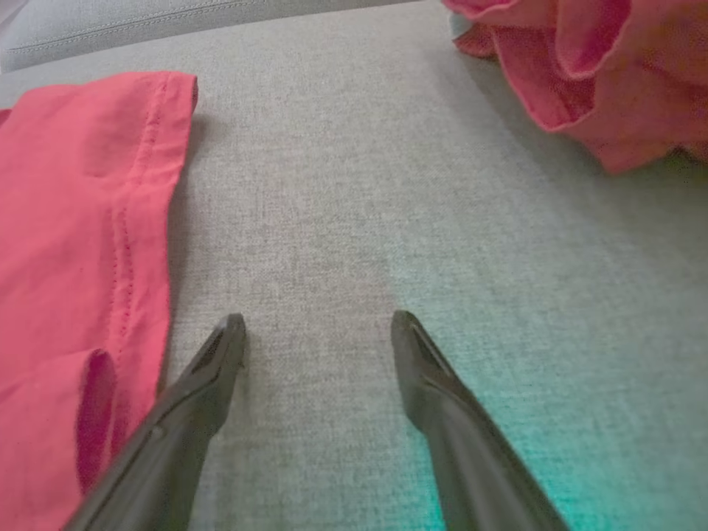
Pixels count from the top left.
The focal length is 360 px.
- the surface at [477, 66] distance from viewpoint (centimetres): 19.1
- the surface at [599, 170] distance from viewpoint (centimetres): 14.1
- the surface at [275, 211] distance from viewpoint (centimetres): 12.7
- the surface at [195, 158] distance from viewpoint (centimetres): 14.5
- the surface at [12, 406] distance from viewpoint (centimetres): 7.5
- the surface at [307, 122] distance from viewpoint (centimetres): 16.0
